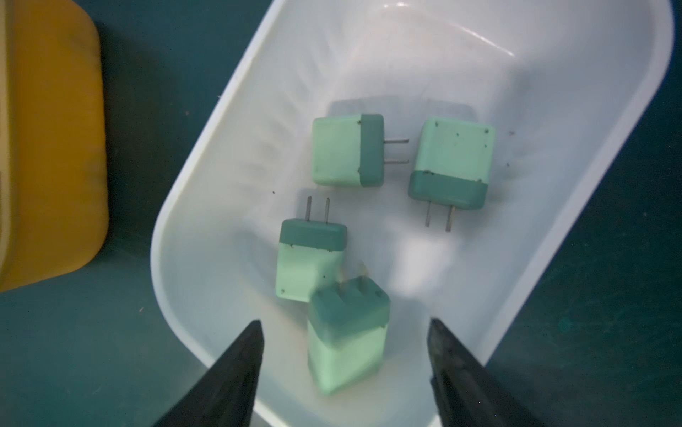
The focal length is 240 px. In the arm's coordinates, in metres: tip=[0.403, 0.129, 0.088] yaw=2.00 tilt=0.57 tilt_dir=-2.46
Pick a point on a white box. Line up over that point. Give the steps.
White box: at (552, 70)
Where the gripper would land: (359, 312)
Gap right in the image ≈ 0.110 m
Gap up in the image ≈ 0.126 m
Image right, in the arm's axes = (cos(yaw), sin(yaw)) = (cos(2.00), sin(2.00)) = (-0.416, 0.909)
Image up, in the arm's axes = (-sin(yaw), cos(yaw)) = (-0.909, -0.416)
Move = gap right * image right + gap up * image up = 0.110 * (-0.416, 0.909) + 0.126 * (-0.909, -0.416) = (-0.160, 0.048) m
Goal = tip + move = (0.403, 0.129) + (-0.160, 0.048) = (0.243, 0.177) m
Distance to move = sqrt((-0.160)^2 + 0.048^2) = 0.167 m
Lined up already (within 0.02 m)? 0.167 >= 0.02, so no
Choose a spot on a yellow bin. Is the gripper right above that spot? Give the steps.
Yellow bin: at (67, 89)
Where the gripper would land: (359, 312)
Gap right in the image ≈ -0.223 m
Gap up in the image ≈ 0.136 m
Image right, in the arm's axes = (cos(yaw), sin(yaw)) = (cos(2.00), sin(2.00)) = (-0.416, 0.909)
Image up, in the arm's axes = (-sin(yaw), cos(yaw)) = (-0.909, -0.416)
Move = gap right * image right + gap up * image up = -0.223 * (-0.416, 0.909) + 0.136 * (-0.909, -0.416) = (-0.031, -0.259) m
Goal = tip + move = (0.403, 0.129) + (-0.031, -0.259) = (0.372, -0.130) m
Distance to move = sqrt((-0.031)^2 + (-0.259)^2) = 0.261 m
Lined up (within 0.02 m)? 0.261 >= 0.02, so no
